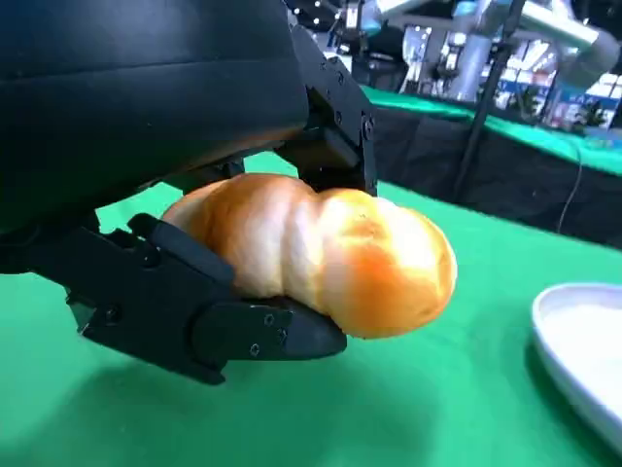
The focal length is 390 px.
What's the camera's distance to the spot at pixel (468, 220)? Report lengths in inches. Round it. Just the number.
18
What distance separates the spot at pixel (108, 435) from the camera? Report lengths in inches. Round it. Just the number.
5
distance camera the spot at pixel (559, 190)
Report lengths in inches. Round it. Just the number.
35
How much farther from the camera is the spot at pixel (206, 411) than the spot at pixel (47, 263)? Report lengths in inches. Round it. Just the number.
3
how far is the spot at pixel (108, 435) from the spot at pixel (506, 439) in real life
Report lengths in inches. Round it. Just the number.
6
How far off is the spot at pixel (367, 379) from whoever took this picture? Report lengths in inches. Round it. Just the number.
7
